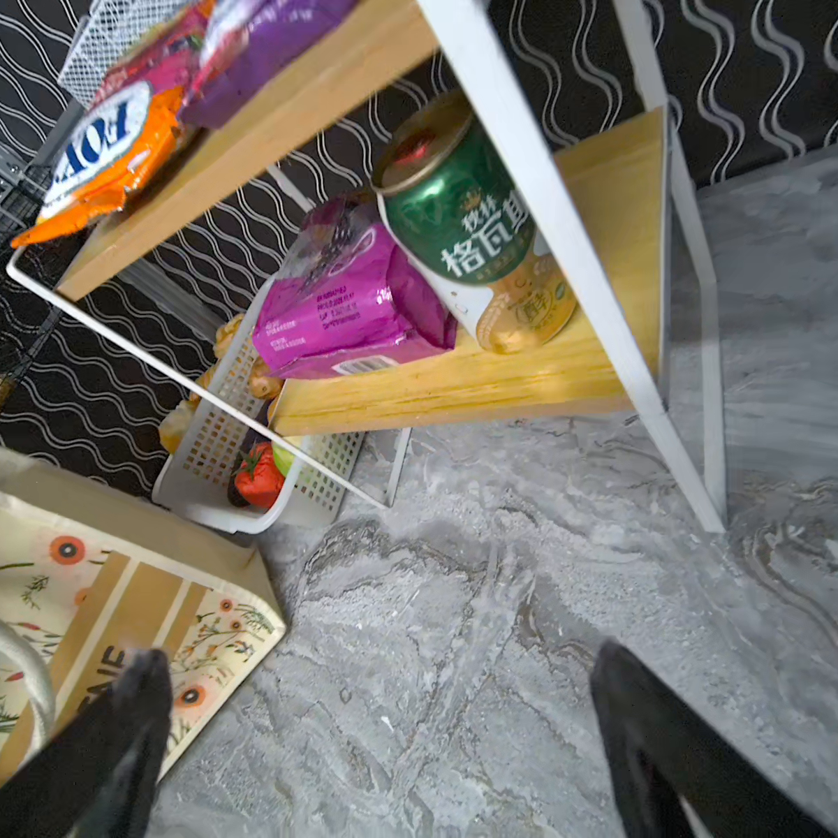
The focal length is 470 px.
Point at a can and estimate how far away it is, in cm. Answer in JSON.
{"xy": [452, 207], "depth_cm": 19.4}
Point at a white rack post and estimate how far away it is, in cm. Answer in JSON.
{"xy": [541, 193], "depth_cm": 13.7}
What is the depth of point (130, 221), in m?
0.227
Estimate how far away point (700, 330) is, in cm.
37.7
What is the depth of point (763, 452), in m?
0.312
